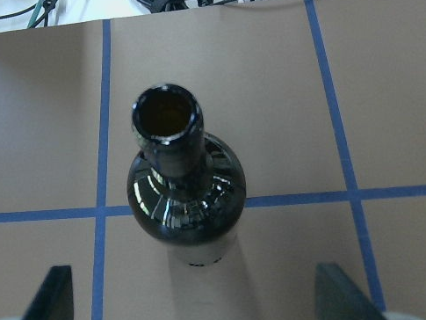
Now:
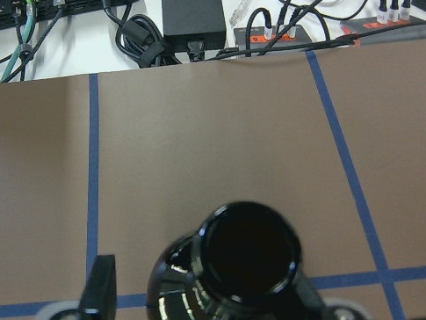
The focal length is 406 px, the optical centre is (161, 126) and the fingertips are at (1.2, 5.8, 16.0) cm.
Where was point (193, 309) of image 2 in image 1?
[157, 186]
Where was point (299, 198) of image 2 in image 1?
[285, 128]
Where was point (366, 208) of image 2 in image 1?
[344, 137]
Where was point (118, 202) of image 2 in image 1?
[125, 131]
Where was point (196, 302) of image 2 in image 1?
[156, 181]
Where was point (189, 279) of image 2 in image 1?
[150, 163]
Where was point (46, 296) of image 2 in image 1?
[64, 205]
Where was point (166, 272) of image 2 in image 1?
[140, 164]
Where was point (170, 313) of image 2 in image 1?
[143, 194]
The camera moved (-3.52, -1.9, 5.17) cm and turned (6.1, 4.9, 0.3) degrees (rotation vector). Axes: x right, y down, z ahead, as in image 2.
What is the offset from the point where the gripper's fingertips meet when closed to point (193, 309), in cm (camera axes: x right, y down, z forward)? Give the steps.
Same point in image 1: (157, 186)
Lens distortion: small
Corrected for the turn = (157, 186) rotated by (-6.1, -4.9, -0.3) degrees = (122, 232)
Disparity in y = 232 - 309 = -77 px
Pixels from centre = 232 - 126 = 106 px
Depth = (focal length * move down - pixels from centre * move ahead) / disparity = (406 * (-1.9) - 106 * 5.17) / (-77) = (-771.4 - 548.02) / (-77) = -1319.42 / (-77) = 17.1 cm
Right of the camera = (x - centre x) * depth / focal length = (193 - 161) * 17.1 / 406 = 1.3 cm
Down from the camera = (y - centre y) * depth / focal length = (309 - 126) * 17.1 / 406 = 7.7 cm
Offset = (right, down, depth) - fingertips = (1.3, 7.7, 17.1) - (1.2, 5.8, 16.0) = (0.1, 1.9, 1.1) cm
Between the fingers? no
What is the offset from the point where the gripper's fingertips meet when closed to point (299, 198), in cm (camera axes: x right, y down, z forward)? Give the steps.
Same point in image 1: (285, 128)
Lens distortion: small
Corrected for the turn = (285, 128) rotated by (-6.1, -4.9, -0.3) degrees = (249, 170)
Disparity in x = 249 - 299 = -50 px
Pixels from centre = 249 - 161 = 88 px
Depth = (focal length * move right - pixels from centre * move ahead) / disparity = (406 * (-3.52) - 88 * 5.17) / (-50) = (-1429.12 - 454.96) / (-50) = -1884.08 / (-50) = 37.7 cm
Right of the camera = (x - centre x) * depth / focal length = (299 - 161) * 37.7 / 406 = 12.8 cm
Down from the camera = (y - centre y) * depth / focal length = (198 - 126) * 37.7 / 406 = 6.7 cm
Offset = (right, down, depth) - fingertips = (12.8, 6.7, 37.7) - (1.2, 5.8, 16.0) = (11.6, 0.9, 21.7) cm
Between the fingers? no
